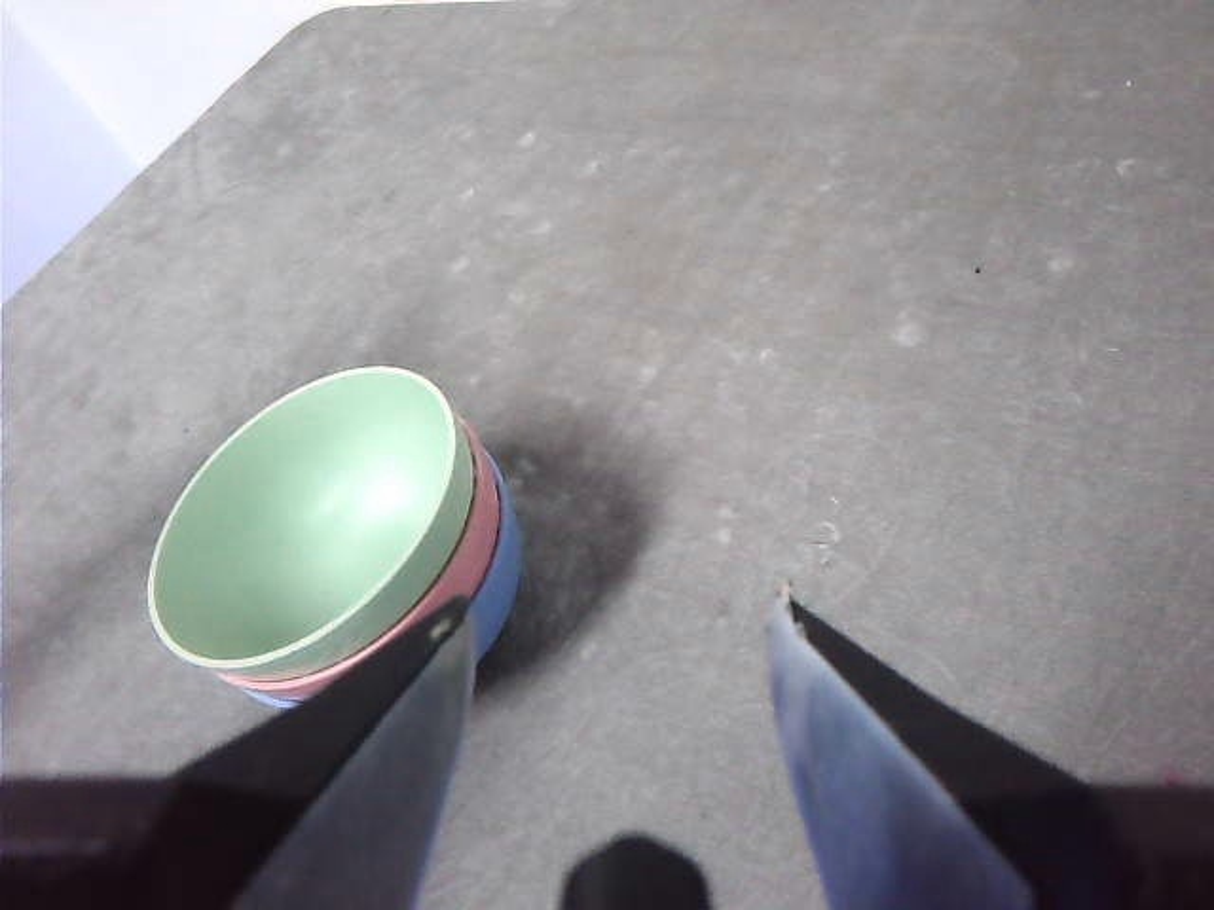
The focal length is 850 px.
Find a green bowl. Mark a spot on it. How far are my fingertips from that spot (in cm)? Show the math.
Where the fingertips would meet: pixel (621, 617), depth ~ 13.4 cm
Green bowl: pixel (313, 529), depth ~ 44.3 cm
Ahead = object depth - fingertip depth = 44.3 - 13.4 = 30.9 cm
Right of the fingertips ~ -15.9 cm
Down from the fingertips ~ 1.4 cm
Total distance = sqrt(ahead**2 + right**2 + down**2) = sqrt(30.9**2 + (-15.9)**2 + 1.4**2) = 34.8 cm
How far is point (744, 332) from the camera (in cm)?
50.5
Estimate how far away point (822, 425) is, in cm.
45.0
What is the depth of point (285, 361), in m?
0.615
